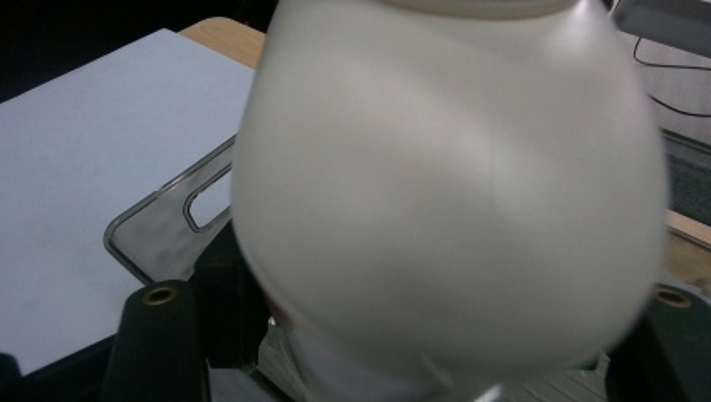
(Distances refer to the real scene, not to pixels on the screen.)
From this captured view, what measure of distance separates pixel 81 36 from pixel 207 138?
3.939 ft

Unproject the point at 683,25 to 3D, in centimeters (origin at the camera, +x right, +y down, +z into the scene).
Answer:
(107.4, -57.2, 118.8)

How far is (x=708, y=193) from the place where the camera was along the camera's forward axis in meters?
1.16

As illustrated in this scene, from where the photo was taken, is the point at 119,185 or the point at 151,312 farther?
the point at 119,185

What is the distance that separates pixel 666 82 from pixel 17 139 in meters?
2.05

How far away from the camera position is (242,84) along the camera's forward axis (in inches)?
13.34

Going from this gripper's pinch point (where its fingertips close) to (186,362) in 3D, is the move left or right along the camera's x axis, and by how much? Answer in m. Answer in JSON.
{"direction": "left", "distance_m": 0.034}

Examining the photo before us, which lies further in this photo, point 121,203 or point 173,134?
point 173,134

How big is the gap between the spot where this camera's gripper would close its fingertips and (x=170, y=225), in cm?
11.7

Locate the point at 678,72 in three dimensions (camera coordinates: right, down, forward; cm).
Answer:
(139.2, -55.0, 156.0)

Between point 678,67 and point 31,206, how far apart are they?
7.189 ft

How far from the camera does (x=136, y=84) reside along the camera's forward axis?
13.05 inches

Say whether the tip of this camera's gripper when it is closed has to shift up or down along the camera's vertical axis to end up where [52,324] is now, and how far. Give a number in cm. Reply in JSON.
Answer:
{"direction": "down", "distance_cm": 6.2}

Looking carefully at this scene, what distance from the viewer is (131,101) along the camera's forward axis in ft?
1.04

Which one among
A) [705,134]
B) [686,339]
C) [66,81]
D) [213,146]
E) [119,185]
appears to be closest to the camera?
[686,339]

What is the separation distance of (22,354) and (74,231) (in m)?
0.08

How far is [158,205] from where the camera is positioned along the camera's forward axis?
165mm

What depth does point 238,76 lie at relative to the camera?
0.34 meters

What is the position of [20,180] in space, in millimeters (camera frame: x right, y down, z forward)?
(-240, -15, 260)

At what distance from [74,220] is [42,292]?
51mm

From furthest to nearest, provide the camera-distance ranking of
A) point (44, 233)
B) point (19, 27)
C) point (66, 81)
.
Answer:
point (19, 27) > point (66, 81) > point (44, 233)

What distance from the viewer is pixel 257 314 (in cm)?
7.6

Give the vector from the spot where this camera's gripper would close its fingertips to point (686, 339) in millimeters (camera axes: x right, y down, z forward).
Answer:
(43, 15, -55)

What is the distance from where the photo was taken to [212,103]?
1.052 ft

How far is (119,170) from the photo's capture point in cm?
27.0

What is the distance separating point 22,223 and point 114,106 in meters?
0.12

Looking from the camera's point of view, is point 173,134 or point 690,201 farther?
point 690,201
